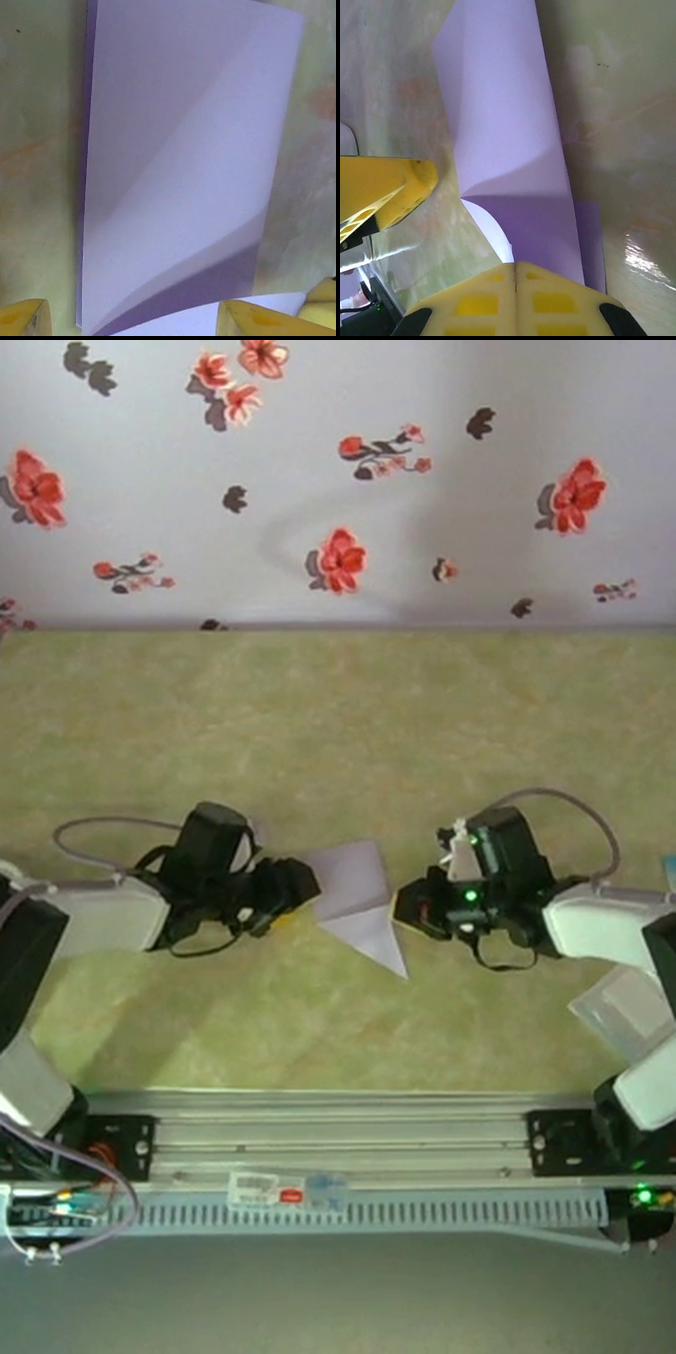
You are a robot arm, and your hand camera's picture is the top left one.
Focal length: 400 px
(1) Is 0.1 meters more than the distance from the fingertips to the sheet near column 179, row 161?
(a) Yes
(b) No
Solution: a
